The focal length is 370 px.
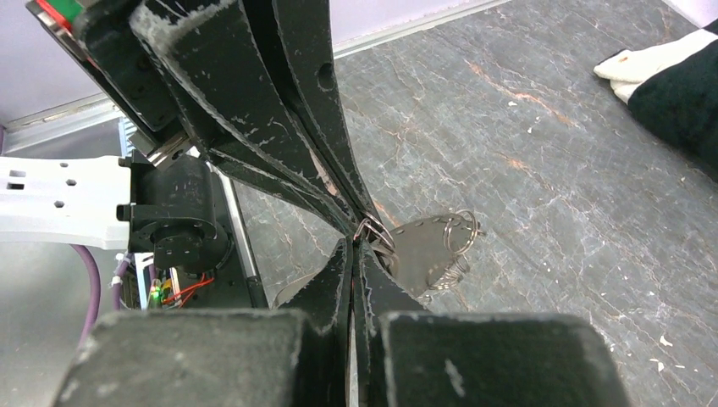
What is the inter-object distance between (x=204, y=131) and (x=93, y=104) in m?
0.536

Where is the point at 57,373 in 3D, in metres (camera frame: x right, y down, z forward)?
(-0.303, 0.170, 0.367)

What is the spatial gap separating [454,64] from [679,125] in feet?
0.906

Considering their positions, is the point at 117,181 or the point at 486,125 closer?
the point at 117,181

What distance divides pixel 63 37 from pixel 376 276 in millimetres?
92

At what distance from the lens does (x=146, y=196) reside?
0.953 ft

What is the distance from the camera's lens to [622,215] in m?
0.411

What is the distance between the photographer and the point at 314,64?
0.365ft

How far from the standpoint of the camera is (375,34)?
0.577 meters

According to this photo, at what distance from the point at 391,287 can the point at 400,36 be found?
55.1 centimetres

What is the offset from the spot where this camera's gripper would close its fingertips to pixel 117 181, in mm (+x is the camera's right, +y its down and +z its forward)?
(-185, -35, 133)

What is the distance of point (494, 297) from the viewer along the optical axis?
0.379 metres

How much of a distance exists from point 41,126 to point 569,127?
0.729 m

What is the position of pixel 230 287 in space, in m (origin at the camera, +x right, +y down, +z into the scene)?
(-0.135, 0.089, 0.390)

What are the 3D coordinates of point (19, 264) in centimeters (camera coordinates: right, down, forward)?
(-39.3, 6.9, 42.3)

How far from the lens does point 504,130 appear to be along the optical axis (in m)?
0.473

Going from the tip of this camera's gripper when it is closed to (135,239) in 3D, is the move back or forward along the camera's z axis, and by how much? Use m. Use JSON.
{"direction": "forward", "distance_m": 0.141}

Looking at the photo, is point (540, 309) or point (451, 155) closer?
point (540, 309)

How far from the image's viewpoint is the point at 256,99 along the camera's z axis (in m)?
0.101

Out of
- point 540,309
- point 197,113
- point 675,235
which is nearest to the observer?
point 197,113

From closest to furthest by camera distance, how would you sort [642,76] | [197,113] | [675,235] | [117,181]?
[197,113], [117,181], [675,235], [642,76]

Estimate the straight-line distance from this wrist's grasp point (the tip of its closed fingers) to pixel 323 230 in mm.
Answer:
279

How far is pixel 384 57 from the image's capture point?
0.544 metres

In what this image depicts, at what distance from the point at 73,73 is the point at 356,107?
396 millimetres

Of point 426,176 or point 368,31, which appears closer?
point 426,176

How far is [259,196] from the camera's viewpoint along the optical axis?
17.73 inches

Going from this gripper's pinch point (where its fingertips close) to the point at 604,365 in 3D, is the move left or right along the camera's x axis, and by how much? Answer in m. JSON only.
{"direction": "right", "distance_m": 0.022}
